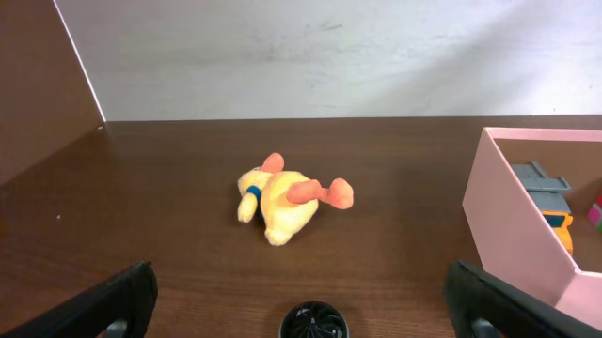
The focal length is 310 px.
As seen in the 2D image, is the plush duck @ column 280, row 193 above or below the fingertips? Above.
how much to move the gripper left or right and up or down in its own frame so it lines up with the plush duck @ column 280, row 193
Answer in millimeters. Left: 22 millimeters; down: 90 millimeters.
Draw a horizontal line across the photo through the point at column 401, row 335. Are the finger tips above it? Yes.
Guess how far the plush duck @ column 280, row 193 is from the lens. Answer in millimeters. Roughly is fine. 318 millimeters.
